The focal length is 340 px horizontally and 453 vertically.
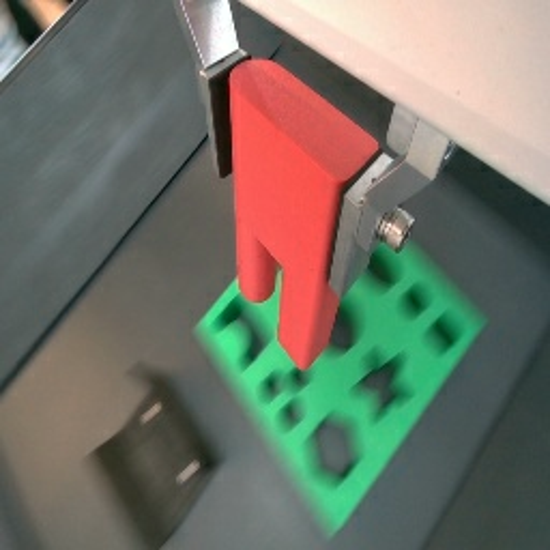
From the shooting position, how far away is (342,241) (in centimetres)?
11.6

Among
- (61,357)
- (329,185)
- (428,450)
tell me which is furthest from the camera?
(61,357)

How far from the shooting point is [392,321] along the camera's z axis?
378mm

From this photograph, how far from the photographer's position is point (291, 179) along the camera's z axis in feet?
0.40

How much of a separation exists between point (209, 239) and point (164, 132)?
5.77 inches

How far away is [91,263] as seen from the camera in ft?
1.64

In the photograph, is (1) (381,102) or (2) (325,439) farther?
(1) (381,102)

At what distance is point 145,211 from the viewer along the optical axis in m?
0.52

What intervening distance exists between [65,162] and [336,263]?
481mm

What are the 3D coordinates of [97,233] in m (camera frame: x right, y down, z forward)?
(-0.255, -0.047, 0.497)

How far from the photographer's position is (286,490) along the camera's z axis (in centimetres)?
39.4

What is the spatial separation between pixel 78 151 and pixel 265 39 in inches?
12.64

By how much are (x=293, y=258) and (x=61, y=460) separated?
460 mm

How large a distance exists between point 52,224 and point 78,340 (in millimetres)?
130

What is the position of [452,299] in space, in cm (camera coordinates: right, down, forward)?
(20.6, 2.1, 37.4)

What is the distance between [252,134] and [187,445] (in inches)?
14.42

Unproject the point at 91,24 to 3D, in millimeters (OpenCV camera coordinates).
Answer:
(-246, -261, 461)

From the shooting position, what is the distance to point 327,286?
0.457 feet

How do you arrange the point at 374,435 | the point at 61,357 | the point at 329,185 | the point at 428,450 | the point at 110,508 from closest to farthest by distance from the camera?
the point at 329,185, the point at 374,435, the point at 428,450, the point at 110,508, the point at 61,357

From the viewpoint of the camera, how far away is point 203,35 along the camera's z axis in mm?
130

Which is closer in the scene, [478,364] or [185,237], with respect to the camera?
[478,364]

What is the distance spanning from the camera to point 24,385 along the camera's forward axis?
0.48 meters

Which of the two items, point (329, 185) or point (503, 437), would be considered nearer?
point (329, 185)
